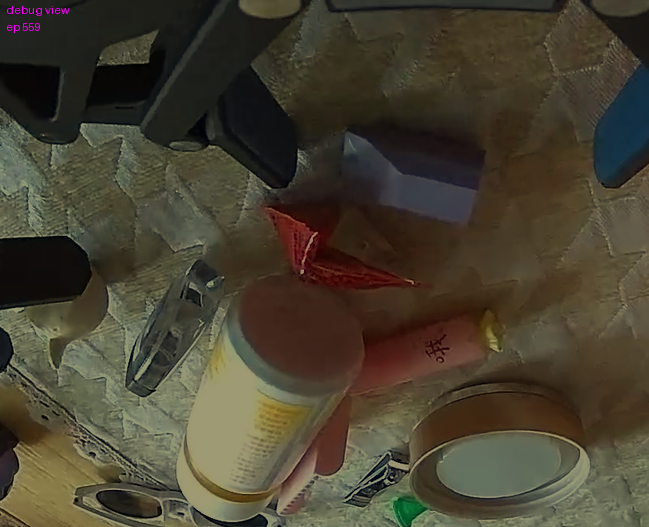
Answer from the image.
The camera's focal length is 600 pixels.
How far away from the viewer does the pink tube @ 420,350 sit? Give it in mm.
Its depth is about 197 mm.
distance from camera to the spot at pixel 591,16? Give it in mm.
Its depth is about 131 mm.
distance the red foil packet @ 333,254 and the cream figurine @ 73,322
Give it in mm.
It comes to 92 mm.
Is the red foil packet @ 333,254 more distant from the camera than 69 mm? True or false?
True.
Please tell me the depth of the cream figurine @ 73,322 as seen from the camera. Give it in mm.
Around 189 mm.
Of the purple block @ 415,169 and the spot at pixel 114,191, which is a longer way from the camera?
The spot at pixel 114,191 is the more distant one.
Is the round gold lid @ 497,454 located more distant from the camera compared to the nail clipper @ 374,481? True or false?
False.
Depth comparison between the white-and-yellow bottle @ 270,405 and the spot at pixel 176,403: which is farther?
My answer is the spot at pixel 176,403.
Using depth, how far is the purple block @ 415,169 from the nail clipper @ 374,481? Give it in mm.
~177 mm
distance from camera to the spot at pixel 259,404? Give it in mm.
Depth: 175 mm.
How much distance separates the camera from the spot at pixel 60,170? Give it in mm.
The spot at pixel 60,170 sits about 180 mm away.
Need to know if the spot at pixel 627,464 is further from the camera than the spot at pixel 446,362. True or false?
True.
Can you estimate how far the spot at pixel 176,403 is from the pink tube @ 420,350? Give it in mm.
Close to 119 mm.
